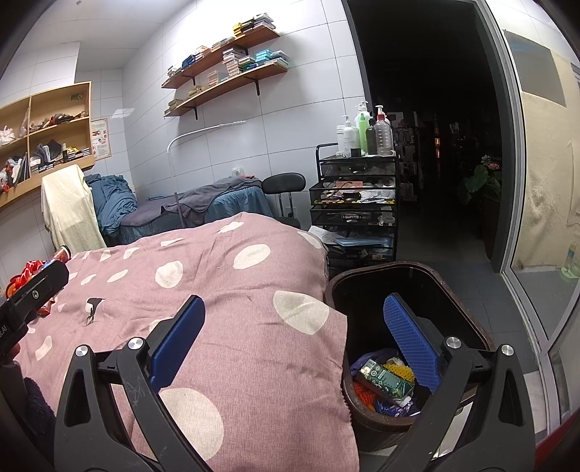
<question>What distance separates the black trolley at 357,203 from the bin at 468,323? Report lengths in centimeters.</question>
<answer>roughly 58.7 cm</answer>
<question>Can you measure pixel 316,343 to pixel 285,245? Report lengths in centimeters.</question>
<answer>roughly 22.2 cm</answer>
<question>What's the distance from my viewpoint to pixel 285,245? Report lengths in centimeters.</question>
<answer>roughly 41.5 cm</answer>
<question>Please determine how far apart pixel 375,350 and pixel 186,123 are. Report lengths in centimeters.</question>
<answer>roughly 219.7 cm</answer>
